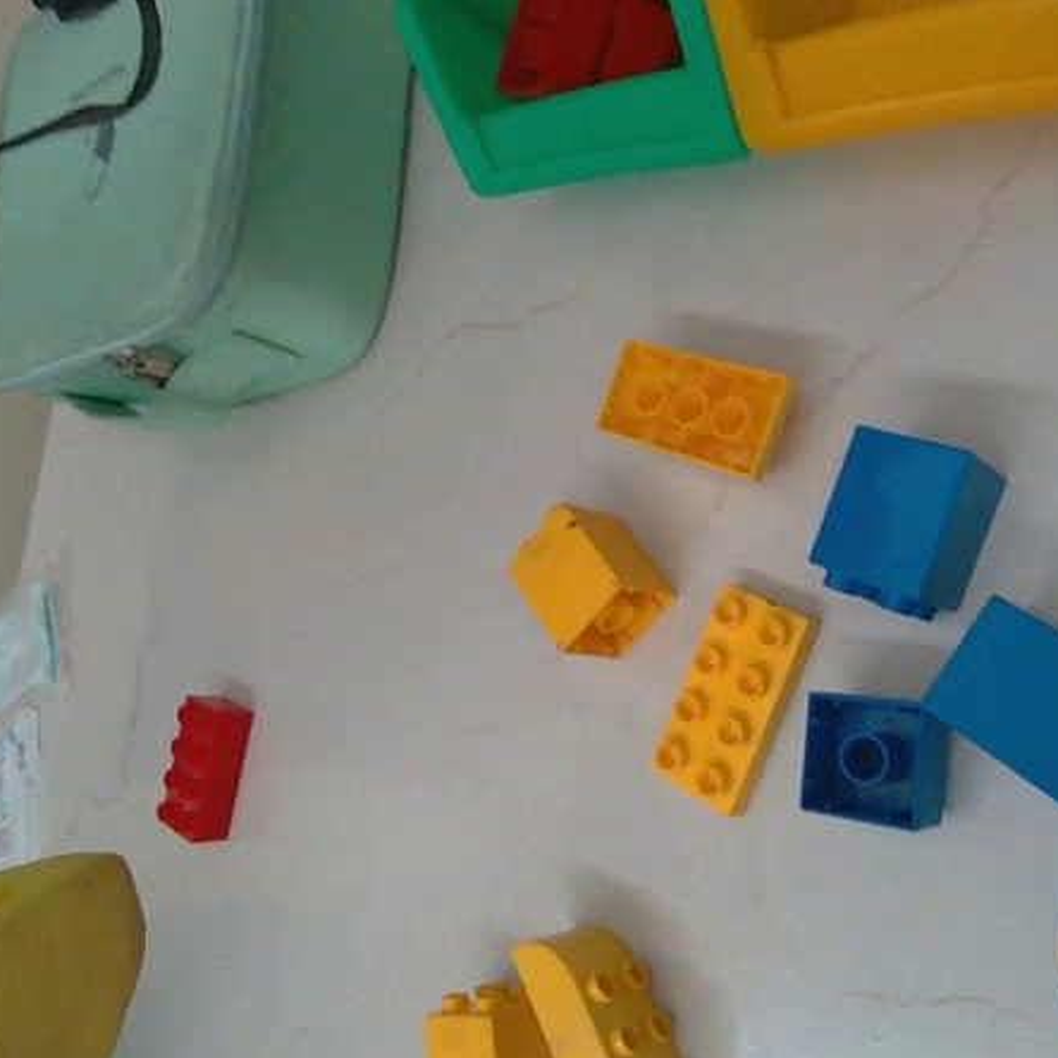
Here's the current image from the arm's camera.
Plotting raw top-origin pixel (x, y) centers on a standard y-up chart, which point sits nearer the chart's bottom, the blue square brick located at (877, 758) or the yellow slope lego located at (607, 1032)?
the blue square brick

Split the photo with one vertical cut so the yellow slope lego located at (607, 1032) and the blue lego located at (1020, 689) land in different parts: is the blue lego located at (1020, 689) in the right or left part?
right

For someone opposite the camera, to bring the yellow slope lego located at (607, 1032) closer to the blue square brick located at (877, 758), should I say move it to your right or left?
left

